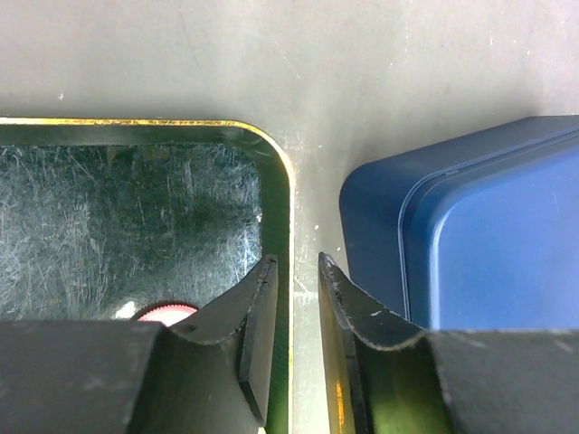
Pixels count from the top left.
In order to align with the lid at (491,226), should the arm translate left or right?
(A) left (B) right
B
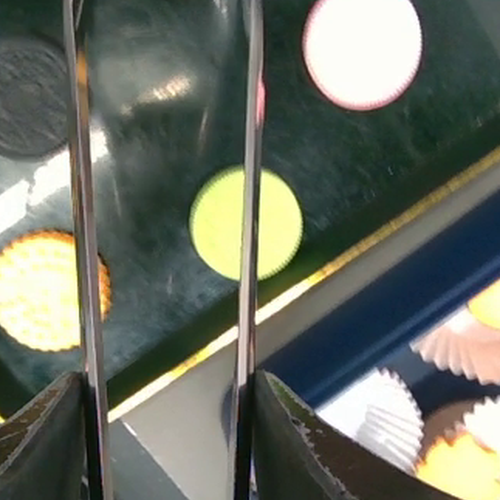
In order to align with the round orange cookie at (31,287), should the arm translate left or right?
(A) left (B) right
A
